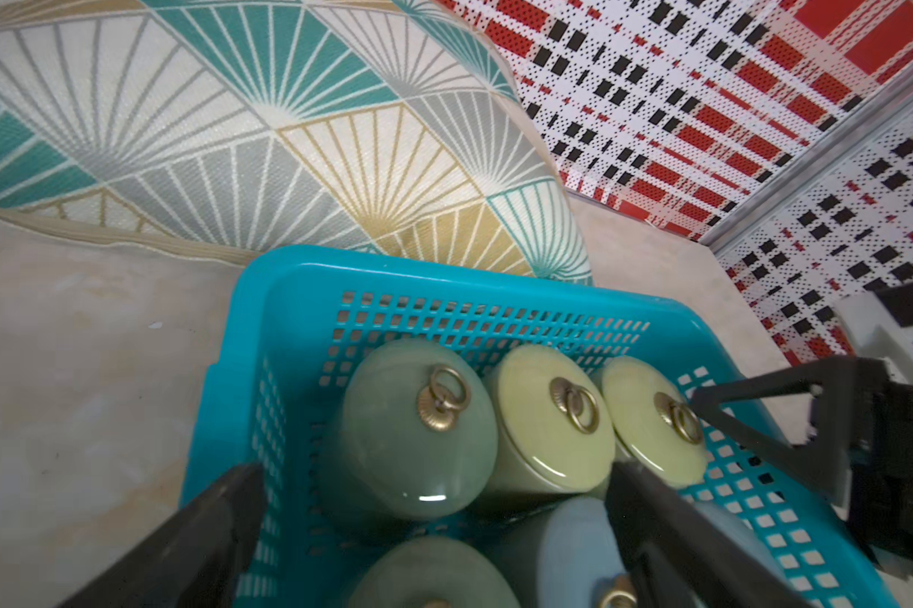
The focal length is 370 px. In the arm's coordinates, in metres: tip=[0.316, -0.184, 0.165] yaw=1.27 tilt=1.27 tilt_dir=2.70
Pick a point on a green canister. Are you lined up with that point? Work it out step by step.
Green canister: at (412, 440)
Spot straight below the gripper: (314, 573)
Gap right in the picture ≈ 0.017 m
Gap up in the picture ≈ 0.036 m
Picture right, in the arm's axes = (cos(yaw), sin(yaw)) = (cos(1.27), sin(1.27)) = (0.296, 0.955)
Picture up, in the arm's axes = (-sin(yaw), cos(yaw)) = (-0.955, 0.296)
Move = gap right × picture right + gap up × picture up = 0.017 × (0.296, 0.955) + 0.036 × (-0.955, 0.296) = (-0.029, 0.027) m
Goal = tip + move = (0.316, -0.184) + (-0.029, 0.027) = (0.287, -0.157) m
Length of the move = √((-0.029)² + 0.027²) = 0.040 m
Lined up (within 0.02 m)? 0.040 ≥ 0.02, so no
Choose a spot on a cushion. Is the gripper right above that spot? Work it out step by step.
Cushion: at (237, 98)
Spot straight below the gripper: (314, 573)
Gap right in the picture ≈ -0.097 m
Gap up in the picture ≈ 0.152 m
Picture right, in the arm's axes = (cos(yaw), sin(yaw)) = (cos(1.27), sin(1.27)) = (0.296, 0.955)
Picture up, in the arm's axes = (-sin(yaw), cos(yaw)) = (-0.955, 0.296)
Move = gap right × picture right + gap up × picture up = -0.097 × (0.296, 0.955) + 0.152 × (-0.955, 0.296) = (-0.174, -0.048) m
Goal = tip + move = (0.316, -0.184) + (-0.174, -0.048) = (0.142, -0.232) m
Length of the move = √((-0.174)² + (-0.048)²) = 0.180 m
Lined up (within 0.02 m)? 0.180 ≥ 0.02, so no
